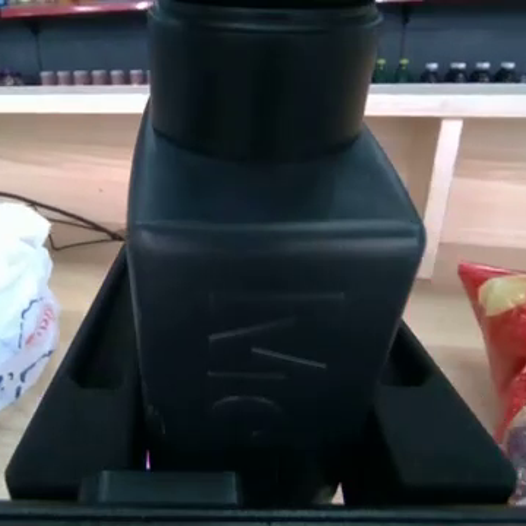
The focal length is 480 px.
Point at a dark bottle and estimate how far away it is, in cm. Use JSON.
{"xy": [276, 228], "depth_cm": 5.5}
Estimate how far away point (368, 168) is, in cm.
6.3
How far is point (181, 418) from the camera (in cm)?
7.3
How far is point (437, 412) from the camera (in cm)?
7.5
